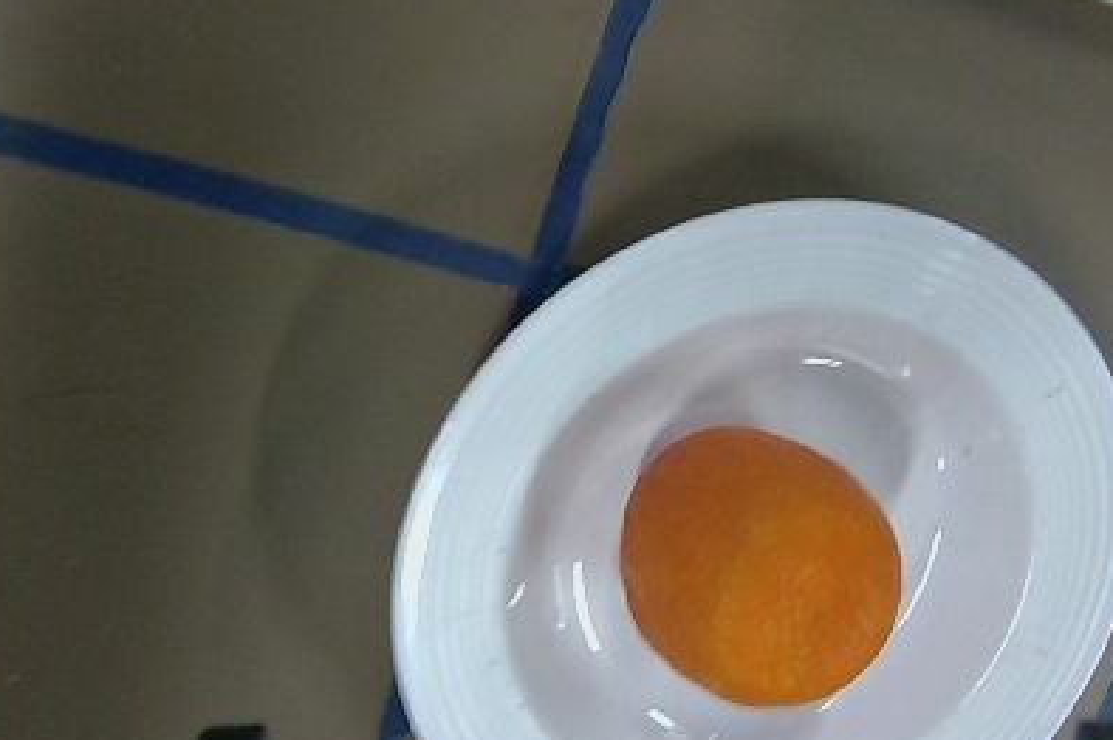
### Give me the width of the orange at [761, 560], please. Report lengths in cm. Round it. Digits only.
8

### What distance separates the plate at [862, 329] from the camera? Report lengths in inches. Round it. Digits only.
14

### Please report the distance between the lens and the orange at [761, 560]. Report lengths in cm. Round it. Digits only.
33

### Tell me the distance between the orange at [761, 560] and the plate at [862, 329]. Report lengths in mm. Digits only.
78

